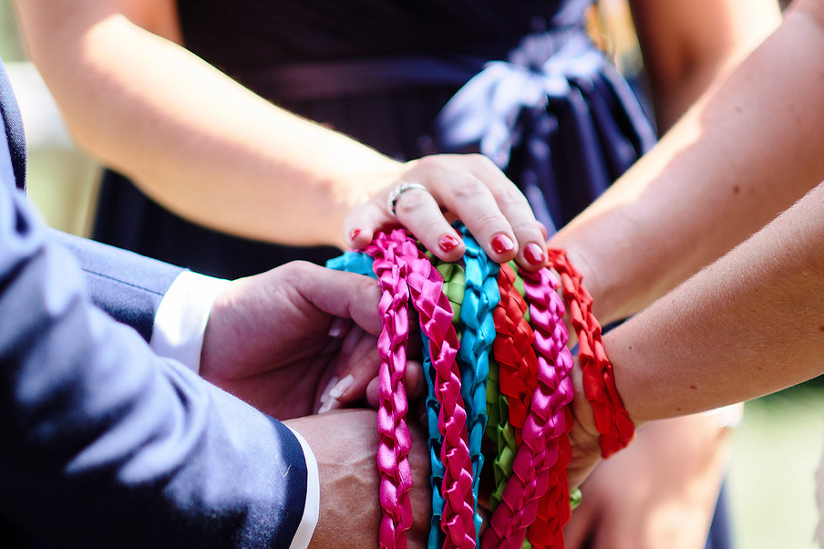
The braided ribbon cord at x=593, y=360 has a depth from the camera of 97.4cm.
From the lens, the pink braided cord at x=392, y=420 is about 92.7cm away.
Between pixel x=715, y=111 and pixel x=745, y=381, the more distant from the lens is pixel x=715, y=111.
The z-distance from the camera to pixel x=504, y=414 is 96.2cm.
From the braided ribbon cord at x=593, y=360 to the pink braided cord at x=392, y=420 it is 12.5cm.
The camera's distance to pixel x=774, y=75 comes out to 112.8cm.
